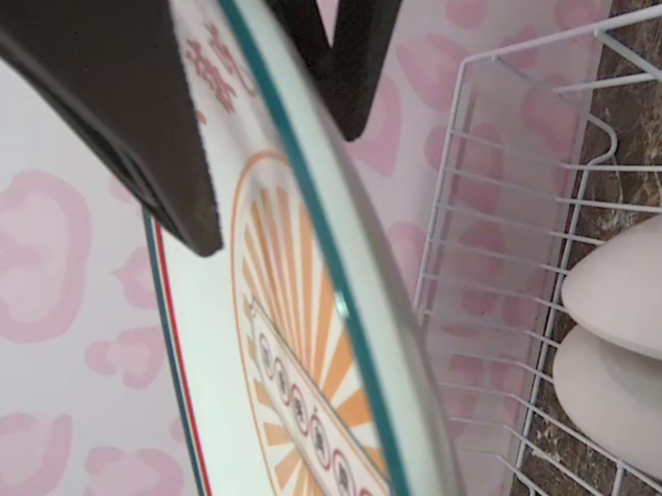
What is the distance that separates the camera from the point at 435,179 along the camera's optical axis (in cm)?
51.9

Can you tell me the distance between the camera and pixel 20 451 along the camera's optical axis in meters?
0.47

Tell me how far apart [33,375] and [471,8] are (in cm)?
40.0

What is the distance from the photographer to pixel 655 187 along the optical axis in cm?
41.0

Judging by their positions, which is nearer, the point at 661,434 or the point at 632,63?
the point at 661,434

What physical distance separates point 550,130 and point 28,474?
458 millimetres

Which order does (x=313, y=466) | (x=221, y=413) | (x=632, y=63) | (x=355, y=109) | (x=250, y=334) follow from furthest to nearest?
(x=632, y=63), (x=221, y=413), (x=250, y=334), (x=313, y=466), (x=355, y=109)

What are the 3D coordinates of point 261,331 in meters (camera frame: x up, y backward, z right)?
(-0.021, -0.173, -0.016)

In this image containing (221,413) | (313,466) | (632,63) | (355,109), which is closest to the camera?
(355,109)

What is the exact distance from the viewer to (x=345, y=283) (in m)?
0.07

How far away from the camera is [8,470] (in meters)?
0.47

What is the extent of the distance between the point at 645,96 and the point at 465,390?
0.27 meters

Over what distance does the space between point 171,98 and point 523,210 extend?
1.555ft

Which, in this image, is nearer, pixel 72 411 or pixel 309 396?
pixel 309 396

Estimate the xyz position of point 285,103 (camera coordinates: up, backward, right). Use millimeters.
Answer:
(15, -80, -4)

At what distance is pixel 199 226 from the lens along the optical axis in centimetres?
12.0

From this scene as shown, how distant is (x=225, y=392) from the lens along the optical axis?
0.677 ft

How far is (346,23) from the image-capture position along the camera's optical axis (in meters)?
0.12

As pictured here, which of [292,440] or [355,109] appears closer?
[355,109]

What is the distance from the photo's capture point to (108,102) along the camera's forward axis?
0.09 metres

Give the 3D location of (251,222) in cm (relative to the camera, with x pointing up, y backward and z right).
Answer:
(0.5, -15.9, -1.6)

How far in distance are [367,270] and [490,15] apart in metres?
0.50

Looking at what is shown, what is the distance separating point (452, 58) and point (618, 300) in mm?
373
